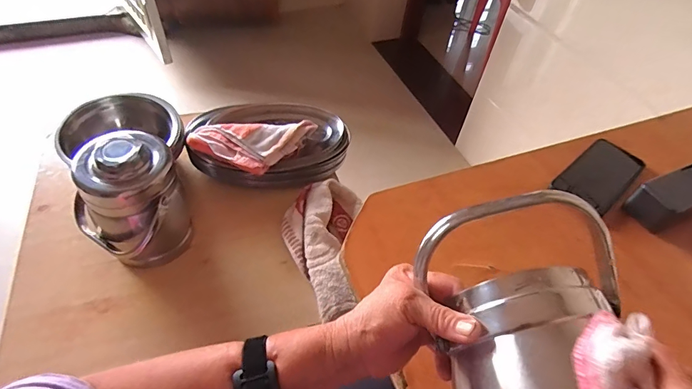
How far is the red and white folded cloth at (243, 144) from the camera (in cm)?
79.9
